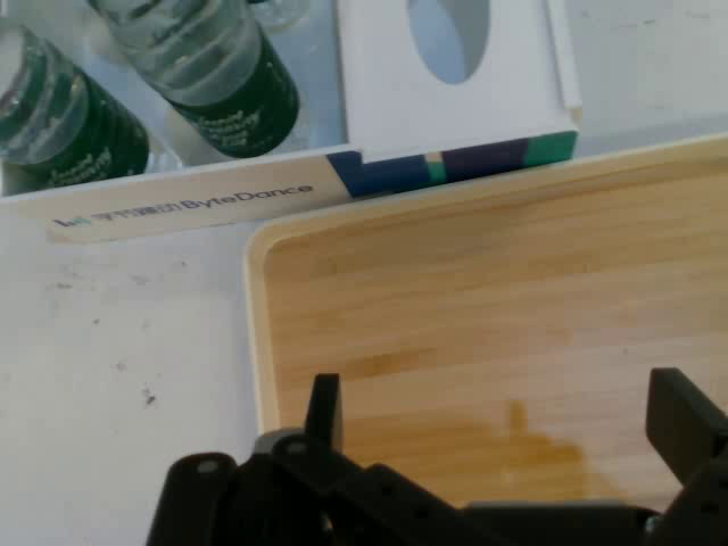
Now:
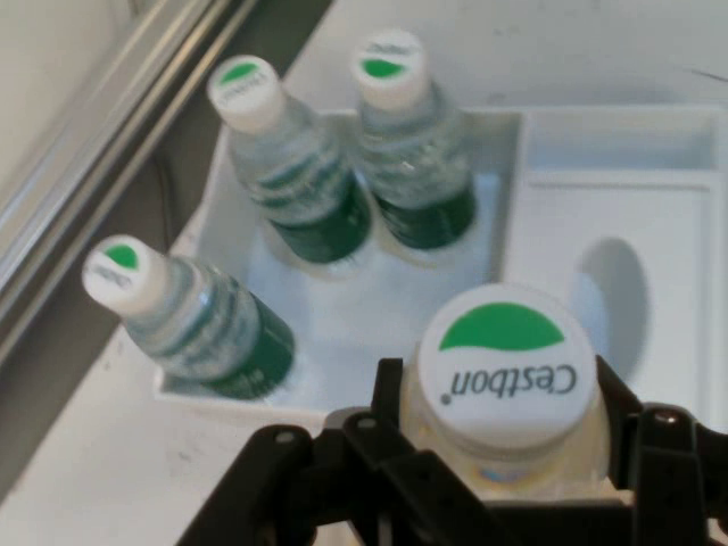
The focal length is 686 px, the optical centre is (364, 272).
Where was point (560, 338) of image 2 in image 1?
out of view
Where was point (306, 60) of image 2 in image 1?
out of view
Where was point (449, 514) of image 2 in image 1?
on the gripper
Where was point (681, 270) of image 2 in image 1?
out of view
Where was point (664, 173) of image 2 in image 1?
out of view
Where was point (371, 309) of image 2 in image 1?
hidden
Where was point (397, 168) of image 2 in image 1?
out of view
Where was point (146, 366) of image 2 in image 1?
[1, 210]
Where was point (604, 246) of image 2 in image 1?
out of view
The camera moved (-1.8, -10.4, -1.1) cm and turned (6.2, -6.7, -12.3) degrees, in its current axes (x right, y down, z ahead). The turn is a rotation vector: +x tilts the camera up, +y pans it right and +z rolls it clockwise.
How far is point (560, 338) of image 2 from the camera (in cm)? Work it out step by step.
In image 1: out of view, so can't triangulate
Depth ~ 14.9 cm
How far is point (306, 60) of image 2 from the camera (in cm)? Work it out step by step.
In image 1: out of view, so can't triangulate
Depth ~ 57.1 cm
